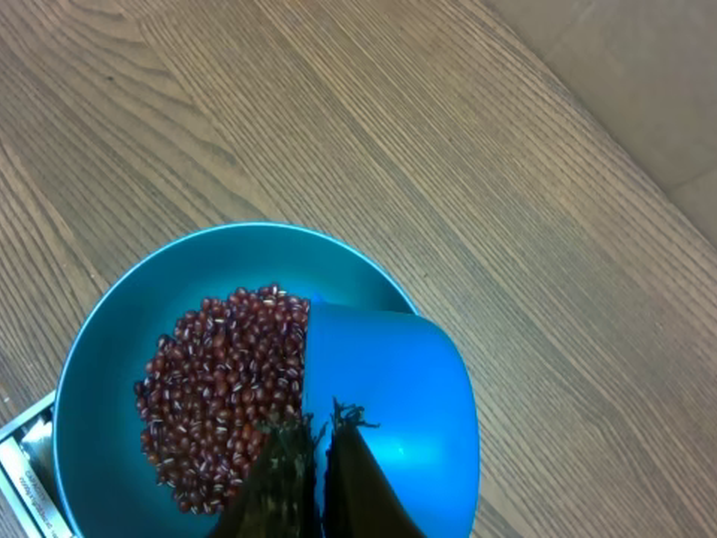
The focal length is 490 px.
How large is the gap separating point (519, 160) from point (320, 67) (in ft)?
0.549

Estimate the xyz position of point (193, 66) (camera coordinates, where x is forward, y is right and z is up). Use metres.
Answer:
(0.350, -0.123, 0.150)

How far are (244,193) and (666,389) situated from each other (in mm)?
325

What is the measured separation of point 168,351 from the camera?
25.1cm

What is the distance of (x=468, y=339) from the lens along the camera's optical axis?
334 mm

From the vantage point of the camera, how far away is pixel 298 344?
0.259 meters

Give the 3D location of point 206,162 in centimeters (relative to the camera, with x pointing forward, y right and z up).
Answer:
(33.4, -10.7, 7.5)

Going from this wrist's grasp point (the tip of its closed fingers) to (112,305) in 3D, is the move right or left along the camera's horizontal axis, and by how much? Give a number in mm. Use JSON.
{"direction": "left", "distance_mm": 103}

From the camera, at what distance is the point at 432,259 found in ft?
1.131

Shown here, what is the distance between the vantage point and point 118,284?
205 millimetres

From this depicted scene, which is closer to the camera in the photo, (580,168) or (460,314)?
(460,314)

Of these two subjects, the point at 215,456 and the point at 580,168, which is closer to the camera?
the point at 215,456

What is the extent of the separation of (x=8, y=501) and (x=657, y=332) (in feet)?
1.428

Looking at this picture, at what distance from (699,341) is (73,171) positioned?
45.8 cm

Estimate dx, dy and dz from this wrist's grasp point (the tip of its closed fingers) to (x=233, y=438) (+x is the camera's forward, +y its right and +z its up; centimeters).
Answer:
(14.5, -5.7, -5.1)

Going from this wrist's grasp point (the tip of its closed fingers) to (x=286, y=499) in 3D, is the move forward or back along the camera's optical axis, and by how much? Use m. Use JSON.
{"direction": "back", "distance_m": 0.033}

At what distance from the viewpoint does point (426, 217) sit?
352 mm

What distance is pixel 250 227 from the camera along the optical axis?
0.223 m

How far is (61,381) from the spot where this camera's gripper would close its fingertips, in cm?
15.2

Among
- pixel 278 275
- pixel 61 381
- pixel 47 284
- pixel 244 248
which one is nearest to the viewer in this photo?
pixel 61 381

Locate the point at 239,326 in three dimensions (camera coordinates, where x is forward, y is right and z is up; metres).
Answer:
(0.258, -0.064, -0.031)

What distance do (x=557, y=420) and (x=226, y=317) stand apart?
0.229m

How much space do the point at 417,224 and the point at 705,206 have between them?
217mm

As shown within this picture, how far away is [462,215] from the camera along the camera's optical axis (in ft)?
1.171

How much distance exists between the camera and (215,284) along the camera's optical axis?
0.847 feet

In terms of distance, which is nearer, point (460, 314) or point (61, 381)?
point (61, 381)

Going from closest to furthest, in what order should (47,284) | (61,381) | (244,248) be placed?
(61,381), (244,248), (47,284)
